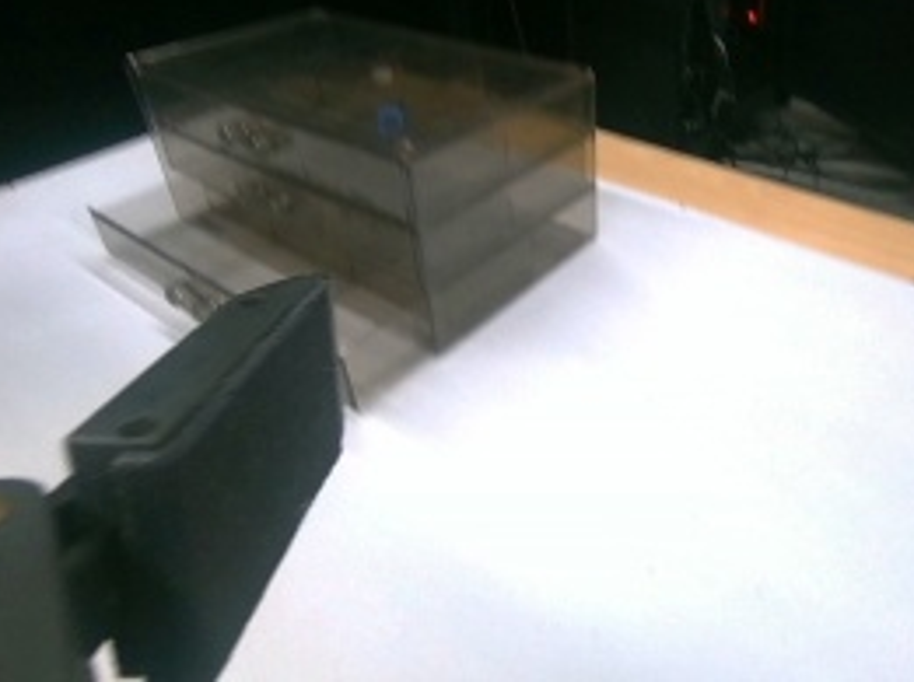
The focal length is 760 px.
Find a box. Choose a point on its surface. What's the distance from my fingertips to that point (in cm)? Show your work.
Where the fingertips would meet: at (619, 320), depth ≈ 11.2 cm
Box: at (362, 166), depth ≈ 34.1 cm
Forward = object depth − fingertip depth = 34.1 − 11.2 = 22.9 cm
Right of the fingertips ≈ -9.7 cm
Down from the fingertips ≈ -5.3 cm
Straight-line distance = √(forward² + right² + down²) = √(22.9² + (-9.7)² + (-5.3)²) = 25.4 cm
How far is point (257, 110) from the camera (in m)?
0.372
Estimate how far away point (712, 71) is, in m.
2.025
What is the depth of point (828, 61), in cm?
206.3
